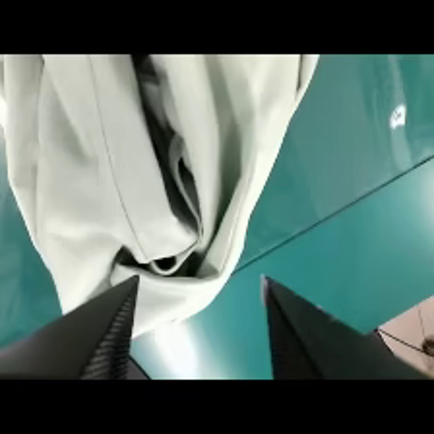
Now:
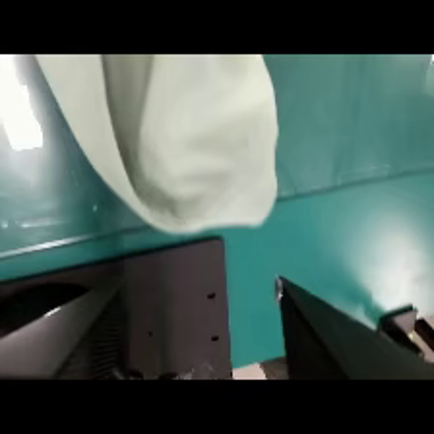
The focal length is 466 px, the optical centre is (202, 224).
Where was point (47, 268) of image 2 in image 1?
out of view
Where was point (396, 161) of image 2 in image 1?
[250, 249]
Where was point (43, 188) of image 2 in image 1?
out of view
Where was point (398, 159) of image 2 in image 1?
[251, 247]
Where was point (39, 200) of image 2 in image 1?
out of view
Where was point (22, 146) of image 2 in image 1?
out of view
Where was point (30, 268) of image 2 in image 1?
out of view
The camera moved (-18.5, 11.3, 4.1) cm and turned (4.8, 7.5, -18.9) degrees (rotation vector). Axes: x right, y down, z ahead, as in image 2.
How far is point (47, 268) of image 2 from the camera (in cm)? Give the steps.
Same point in image 1: out of view, so can't triangulate
Estimated depth ≈ 34.3 cm
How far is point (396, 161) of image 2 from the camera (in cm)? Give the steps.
Same point in image 1: (250, 249)
Lens distortion: small
With the camera's turn undone = (250, 249) rotated by (-4.8, -7.5, 18.9) degrees = (173, 292)
Parallax in x = 173 − 396 = -223 px
Pixels from centre = 173 − 202 = -29 px
Depth = (focal length × move right − pixels from centre × move ahead) ÷ parallax = (466 × (-18.5) − (-29) × 4.1) ÷ (-223) = (-8621 − (-118.9)) ÷ (-223) = -8502.1 ÷ (-223) = 38.1 cm
